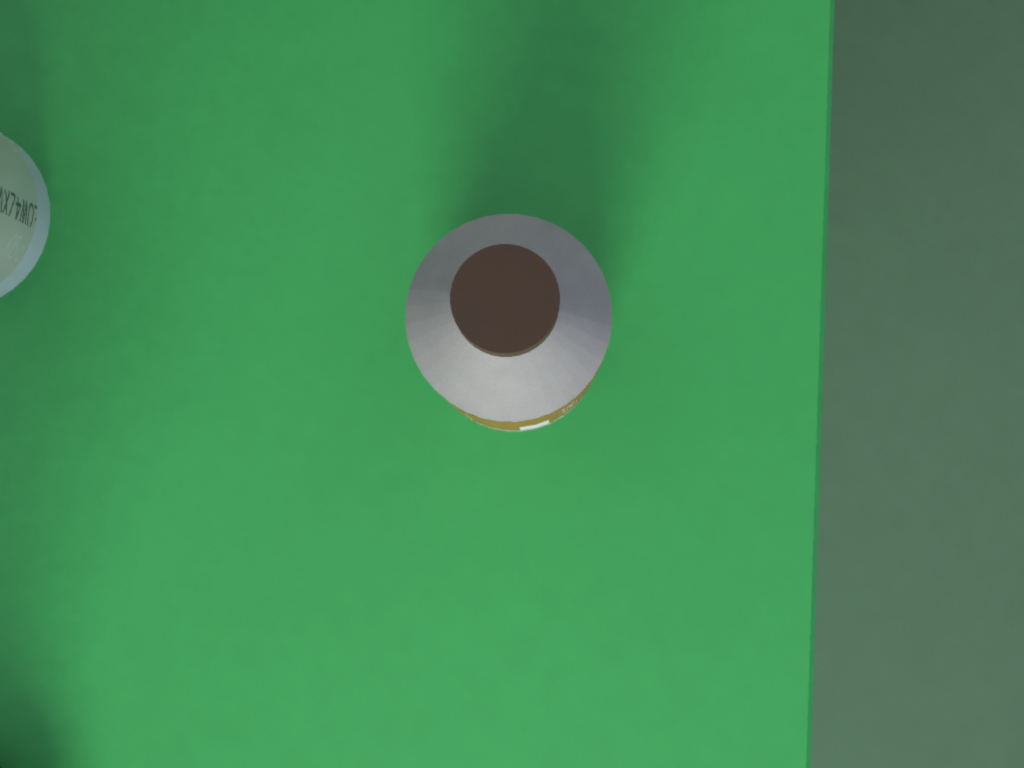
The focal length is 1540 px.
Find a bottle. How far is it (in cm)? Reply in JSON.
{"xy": [509, 320], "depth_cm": 41.8}
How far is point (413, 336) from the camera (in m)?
0.460
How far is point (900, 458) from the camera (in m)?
1.168
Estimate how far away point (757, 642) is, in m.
0.557
